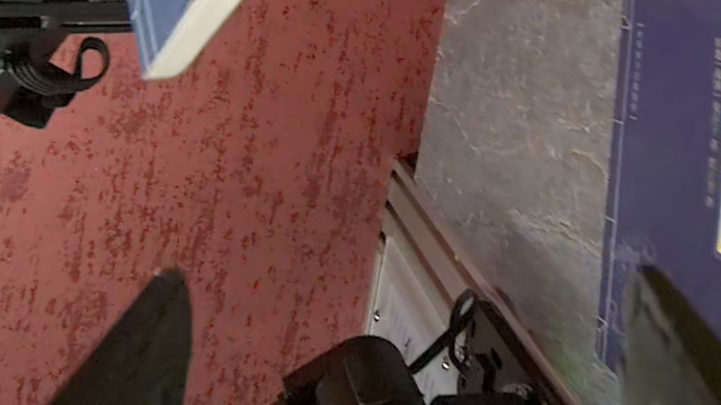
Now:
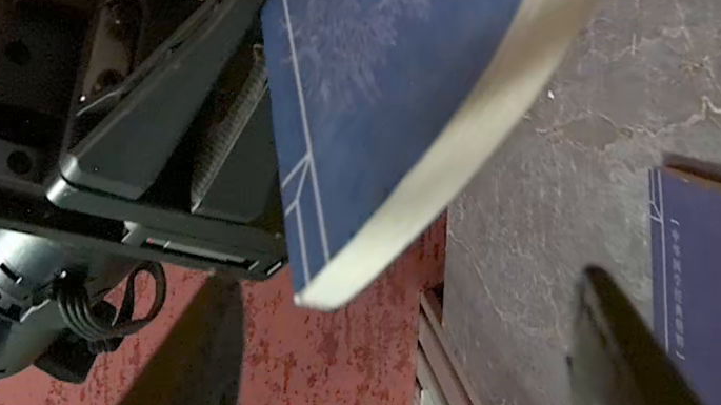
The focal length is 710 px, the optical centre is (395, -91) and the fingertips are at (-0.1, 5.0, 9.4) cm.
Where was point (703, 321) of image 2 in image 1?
[654, 87]
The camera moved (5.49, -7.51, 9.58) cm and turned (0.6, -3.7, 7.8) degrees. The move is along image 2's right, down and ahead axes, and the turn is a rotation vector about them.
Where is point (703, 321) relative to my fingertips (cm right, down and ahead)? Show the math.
Same point in image 1: (654, 87)
Lens distortion: small
With the camera's turn undone = (654, 87) rotated by (-0.6, 3.7, -7.8) degrees = (731, 59)
Parallax in y = 59 - 321 = -262 px
Pixels from centre = 59 - (-91) = 150 px
Depth = (focal length · move down - pixels from centre · move ahead) / parallax = (710 · (-7.51) - 150 · 9.58) / (-262) = (-5332.1 - 1437) / (-262) = -6769.1 / (-262) = 25.8 cm
Right of the camera ≈ 11.2 cm
Down from the camera ≈ 14.1 cm
Offset = (right, down, depth) - fingertips = (11.2, 14.1, 25.8) - (-0.1, 5.0, 9.4) = (11.3, 9.1, 16.4) cm
Would closing now pinch that exact spot? no
